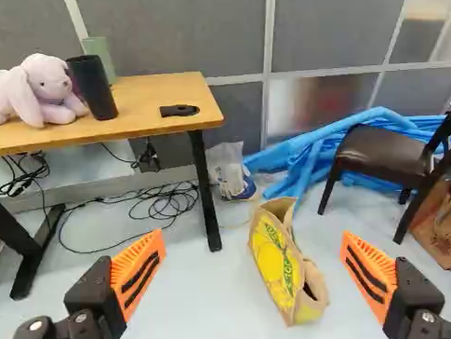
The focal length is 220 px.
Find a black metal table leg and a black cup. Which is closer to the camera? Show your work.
Black metal table leg: at (213, 237), depth ≈ 118.4 cm
Black cup: at (87, 73), depth ≈ 60.1 cm
Depths: 60.1 < 118.4
Answer: black cup
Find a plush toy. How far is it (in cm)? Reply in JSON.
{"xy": [33, 91], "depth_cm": 60.5}
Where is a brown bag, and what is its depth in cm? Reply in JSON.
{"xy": [444, 227], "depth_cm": 108.6}
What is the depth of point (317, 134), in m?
1.23
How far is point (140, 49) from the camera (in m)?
1.03
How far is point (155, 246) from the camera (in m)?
0.17
